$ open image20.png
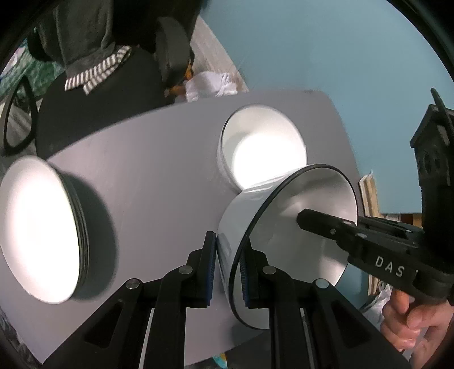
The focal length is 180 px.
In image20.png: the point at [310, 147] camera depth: 0.270 meters.
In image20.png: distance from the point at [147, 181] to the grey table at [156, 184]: 0.011 meters.
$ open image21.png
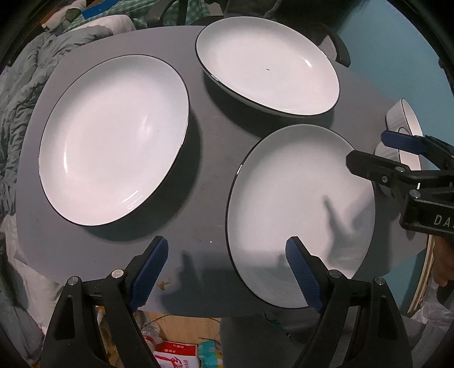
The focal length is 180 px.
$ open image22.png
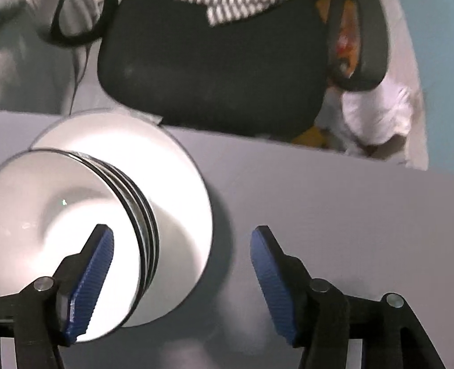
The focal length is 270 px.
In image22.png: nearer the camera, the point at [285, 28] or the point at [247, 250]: The point at [247, 250].
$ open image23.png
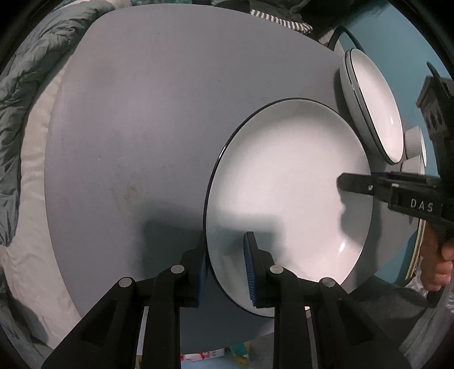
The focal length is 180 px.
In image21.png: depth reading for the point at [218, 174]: 0.161 meters.
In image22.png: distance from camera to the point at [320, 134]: 0.732 meters.
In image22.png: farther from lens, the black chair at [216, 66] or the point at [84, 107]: The point at [84, 107].
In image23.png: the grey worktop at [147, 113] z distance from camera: 0.098 meters.
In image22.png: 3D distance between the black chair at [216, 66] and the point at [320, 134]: 0.390 meters.
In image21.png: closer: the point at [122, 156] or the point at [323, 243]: The point at [122, 156].
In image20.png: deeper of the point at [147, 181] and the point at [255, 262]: The point at [147, 181].
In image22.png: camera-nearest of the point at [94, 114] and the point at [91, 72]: The point at [94, 114].
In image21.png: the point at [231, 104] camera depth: 0.169 meters.
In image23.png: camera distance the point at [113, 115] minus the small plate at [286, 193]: -0.040 meters.
